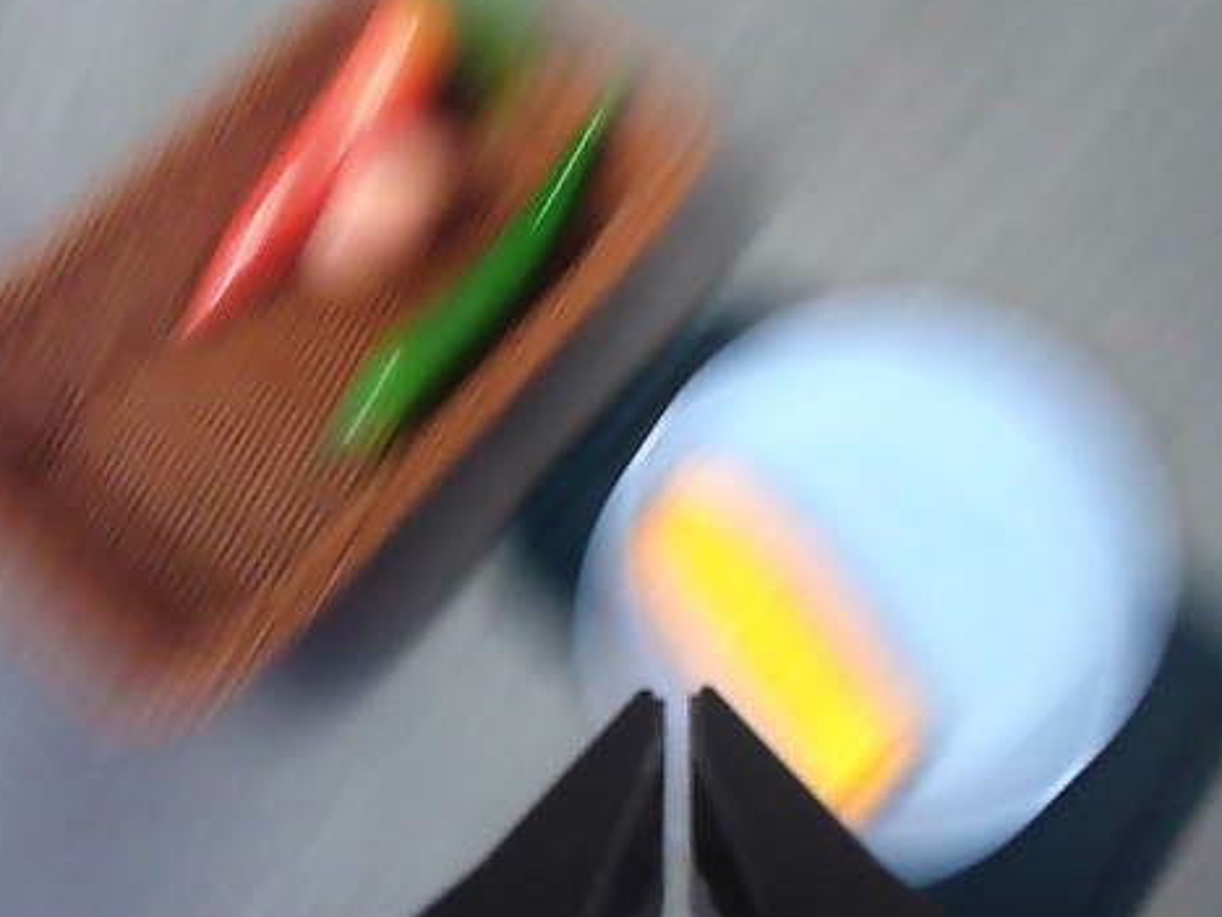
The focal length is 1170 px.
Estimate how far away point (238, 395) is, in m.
0.509
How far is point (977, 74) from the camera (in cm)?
60.9
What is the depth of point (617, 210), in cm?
49.9
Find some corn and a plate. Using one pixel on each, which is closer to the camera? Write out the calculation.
Corn: pixel (779, 636), depth ≈ 40.9 cm
Plate: pixel (1043, 526), depth ≈ 47.3 cm
Comparison: 40.9 < 47.3
Closer: corn
